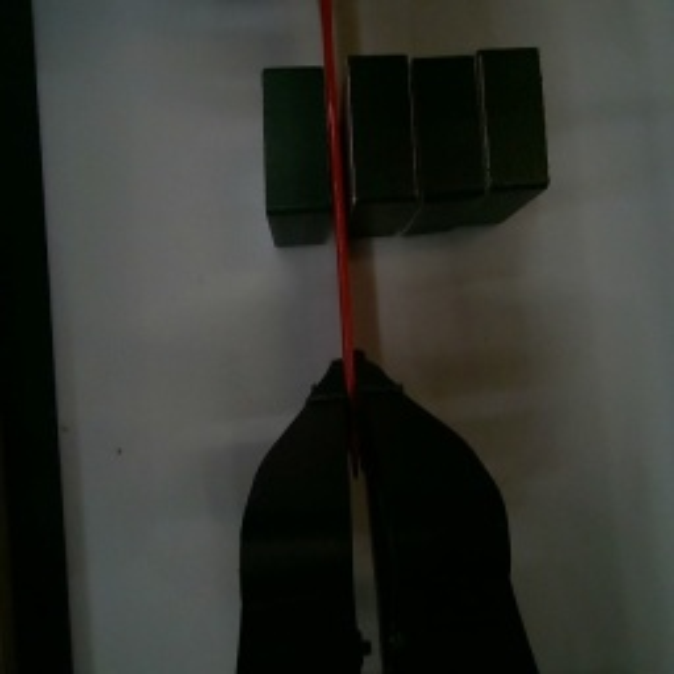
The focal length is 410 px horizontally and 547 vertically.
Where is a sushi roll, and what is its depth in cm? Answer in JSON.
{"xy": [406, 146], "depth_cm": 11.4}
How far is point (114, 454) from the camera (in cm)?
14.2
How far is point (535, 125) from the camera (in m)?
0.115
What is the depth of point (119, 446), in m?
0.143
